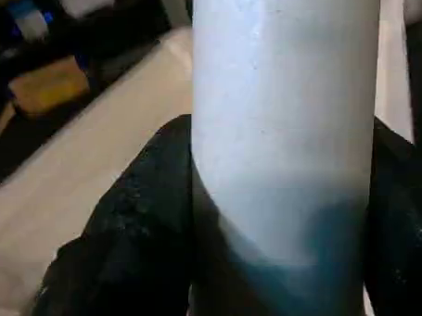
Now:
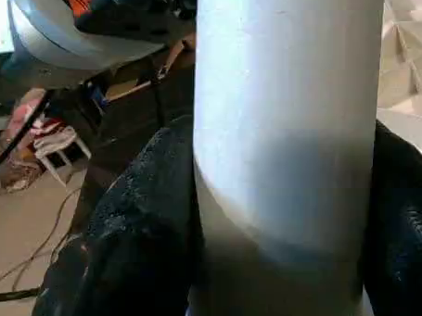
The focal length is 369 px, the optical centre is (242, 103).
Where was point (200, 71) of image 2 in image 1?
moved
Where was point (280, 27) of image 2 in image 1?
moved
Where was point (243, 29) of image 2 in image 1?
moved
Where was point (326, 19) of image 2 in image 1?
moved
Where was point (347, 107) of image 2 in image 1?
moved
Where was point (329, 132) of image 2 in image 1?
moved
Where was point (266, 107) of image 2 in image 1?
moved
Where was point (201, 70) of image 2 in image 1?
moved
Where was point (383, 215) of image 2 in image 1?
on the gripper
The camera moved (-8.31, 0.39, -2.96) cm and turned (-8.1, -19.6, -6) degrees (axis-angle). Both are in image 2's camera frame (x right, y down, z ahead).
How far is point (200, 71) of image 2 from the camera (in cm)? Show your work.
Same point in image 1: it moved, so can't triangulate
Depth ≈ 8.0 cm
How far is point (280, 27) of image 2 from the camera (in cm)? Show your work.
Same point in image 1: it moved, so can't triangulate
Depth ≈ 6.8 cm
